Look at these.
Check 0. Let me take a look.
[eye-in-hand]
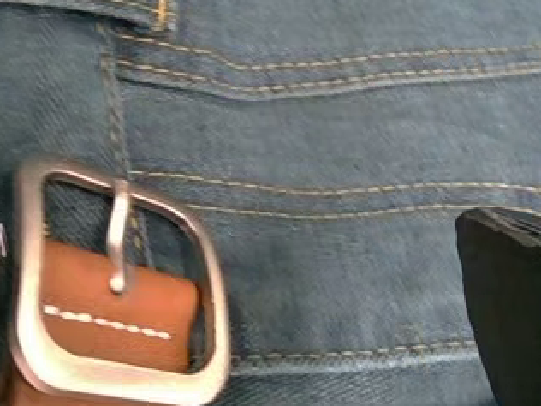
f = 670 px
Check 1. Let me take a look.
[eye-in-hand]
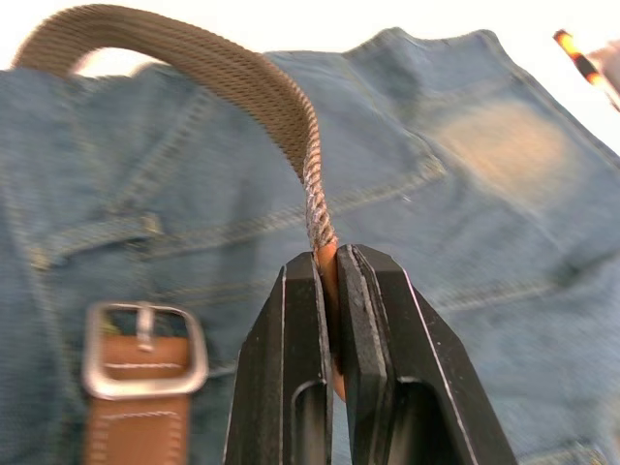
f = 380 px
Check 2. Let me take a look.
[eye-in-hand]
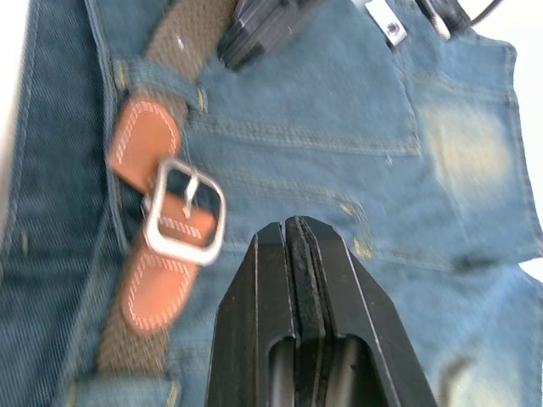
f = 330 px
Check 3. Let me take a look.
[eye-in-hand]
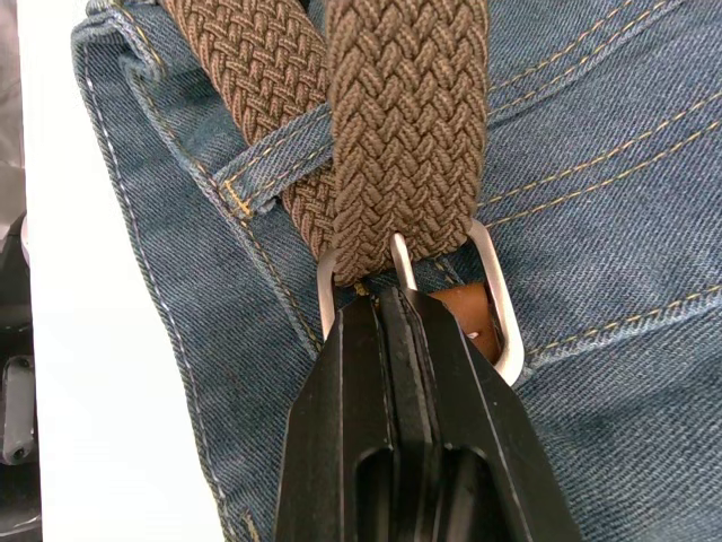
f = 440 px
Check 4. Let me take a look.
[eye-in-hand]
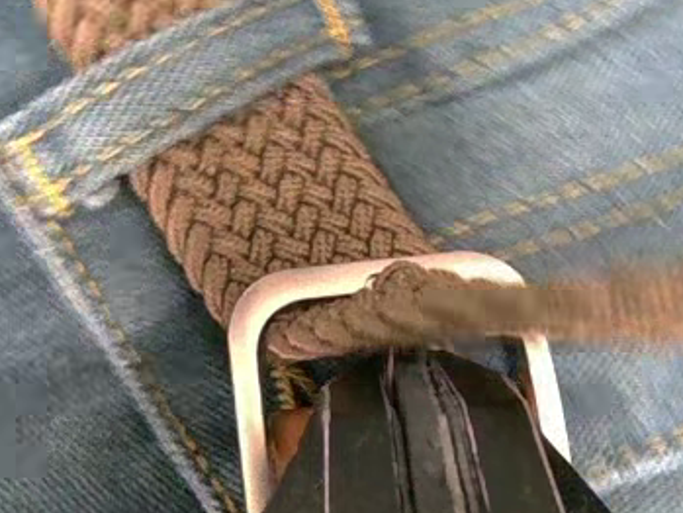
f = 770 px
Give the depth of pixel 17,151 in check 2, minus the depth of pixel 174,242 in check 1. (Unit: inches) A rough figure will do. -2
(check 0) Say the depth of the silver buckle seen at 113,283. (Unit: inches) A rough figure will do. 4
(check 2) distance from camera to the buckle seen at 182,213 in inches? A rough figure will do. 6
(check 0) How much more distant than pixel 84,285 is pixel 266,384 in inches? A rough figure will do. 1
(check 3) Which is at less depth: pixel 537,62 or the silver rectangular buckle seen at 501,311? silver rectangular buckle seen at 501,311
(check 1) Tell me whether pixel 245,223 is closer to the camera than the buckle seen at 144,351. no
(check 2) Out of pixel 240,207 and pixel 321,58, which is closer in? pixel 240,207
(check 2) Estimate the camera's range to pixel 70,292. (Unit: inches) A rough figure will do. 5
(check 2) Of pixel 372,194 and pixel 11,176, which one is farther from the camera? pixel 372,194
